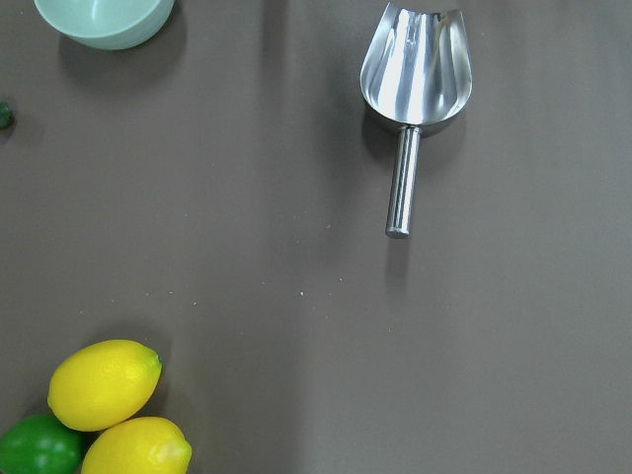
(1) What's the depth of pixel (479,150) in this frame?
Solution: 420 mm, roughly.
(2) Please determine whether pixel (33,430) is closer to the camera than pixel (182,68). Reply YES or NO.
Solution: YES
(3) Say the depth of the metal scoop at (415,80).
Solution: 419 mm.
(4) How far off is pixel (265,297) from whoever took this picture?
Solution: About 411 mm.
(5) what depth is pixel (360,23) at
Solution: Approximately 452 mm.
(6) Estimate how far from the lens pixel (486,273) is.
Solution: Maybe 400 mm.
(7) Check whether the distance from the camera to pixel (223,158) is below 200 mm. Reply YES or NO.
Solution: NO
